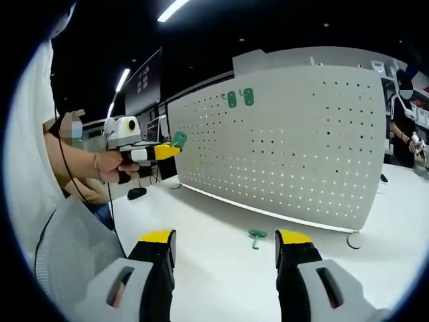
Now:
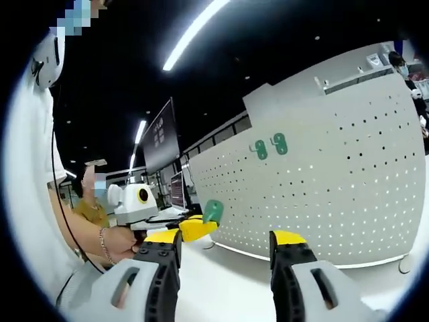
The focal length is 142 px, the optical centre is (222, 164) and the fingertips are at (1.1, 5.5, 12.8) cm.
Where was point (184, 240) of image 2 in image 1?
[156, 157]
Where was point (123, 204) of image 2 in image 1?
[116, 132]
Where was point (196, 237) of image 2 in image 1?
[163, 156]
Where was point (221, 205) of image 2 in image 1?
[186, 136]
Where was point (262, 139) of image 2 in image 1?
[234, 91]
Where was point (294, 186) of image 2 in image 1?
[260, 143]
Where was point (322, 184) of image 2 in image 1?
[288, 147]
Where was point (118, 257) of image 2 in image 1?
[106, 176]
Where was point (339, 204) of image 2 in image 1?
[301, 169]
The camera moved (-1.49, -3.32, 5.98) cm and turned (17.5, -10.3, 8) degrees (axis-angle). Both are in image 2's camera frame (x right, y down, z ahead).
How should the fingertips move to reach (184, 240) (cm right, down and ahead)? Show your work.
Same point in image 1: (156, 157)
Lens distortion: too large to triangulate
Depth ≈ 16.1 cm
Right of the camera ≈ -4.9 cm
Down from the camera ≈ 9.9 cm
Offset = (right, down, depth) − fingertips = (-4.9, 9.9, 16.1) − (1.1, 5.5, 12.8) = (-6.0, 4.4, 3.3) cm
Between the fingers? no
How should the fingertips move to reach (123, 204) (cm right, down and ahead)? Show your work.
Same point in image 1: (116, 132)
Lens distortion: too large to triangulate
Depth ≈ 18.4 cm
Right of the camera ≈ -16.1 cm
Down from the camera ≈ 6.5 cm
Offset = (right, down, depth) − fingertips = (-16.1, 6.5, 18.4) − (1.1, 5.5, 12.8) = (-17.2, 1.0, 5.6) cm
Between the fingers? no
